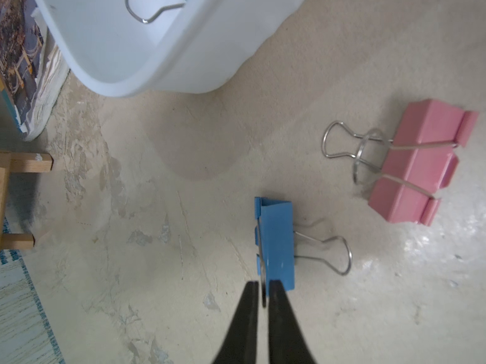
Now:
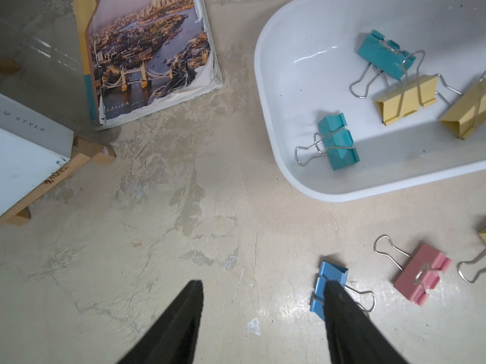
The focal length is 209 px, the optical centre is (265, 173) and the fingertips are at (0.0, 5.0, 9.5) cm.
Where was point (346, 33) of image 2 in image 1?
out of view
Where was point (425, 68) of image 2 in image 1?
out of view
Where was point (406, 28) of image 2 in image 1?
out of view
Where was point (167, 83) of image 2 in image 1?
[41, 54]
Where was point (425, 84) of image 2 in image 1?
out of view
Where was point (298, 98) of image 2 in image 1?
out of view
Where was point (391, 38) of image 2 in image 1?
out of view
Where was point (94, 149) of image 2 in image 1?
[15, 159]
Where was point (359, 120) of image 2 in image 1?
out of view
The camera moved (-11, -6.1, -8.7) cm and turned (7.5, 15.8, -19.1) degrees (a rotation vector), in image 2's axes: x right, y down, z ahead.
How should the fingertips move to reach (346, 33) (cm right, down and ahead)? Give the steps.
In image 1: out of view, so can't triangulate
Estimated depth ~ 21.4 cm
Right of the camera ~ 8.4 cm
Down from the camera ~ -13.4 cm
From the fingertips = (right, down, depth) - fingertips = (8.4, -13.4, 21.4) - (0.0, 5.0, 9.5) = (8.4, -18.4, 11.9) cm
Would closing now pinch that exact spot? no
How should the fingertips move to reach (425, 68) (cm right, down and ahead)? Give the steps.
In image 1: out of view, so can't triangulate
Estimated depth ~ 20.5 cm
Right of the camera ~ 15.8 cm
Down from the camera ~ -9.7 cm
From the fingertips = (right, down, depth) - fingertips = (15.8, -9.7, 20.5) - (0.0, 5.0, 9.5) = (15.8, -14.7, 11.0) cm
Would closing now pinch that exact spot? no
